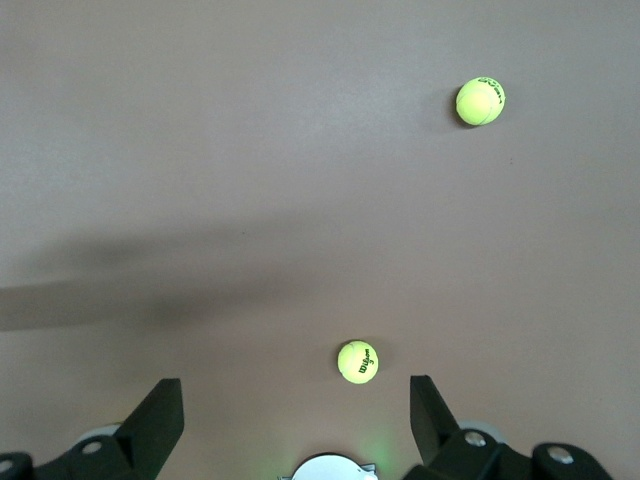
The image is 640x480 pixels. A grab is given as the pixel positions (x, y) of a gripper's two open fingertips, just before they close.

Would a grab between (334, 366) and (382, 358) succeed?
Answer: Yes

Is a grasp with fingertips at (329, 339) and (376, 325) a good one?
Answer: No

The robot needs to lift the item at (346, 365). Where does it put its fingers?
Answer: [[333, 364], [382, 353]]

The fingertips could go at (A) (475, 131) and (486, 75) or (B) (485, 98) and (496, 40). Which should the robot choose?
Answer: A

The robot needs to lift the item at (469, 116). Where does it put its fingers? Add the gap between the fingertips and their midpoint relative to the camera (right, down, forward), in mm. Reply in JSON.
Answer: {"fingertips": [[470, 73], [481, 131]], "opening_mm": 86, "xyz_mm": [233, -210, 582]}

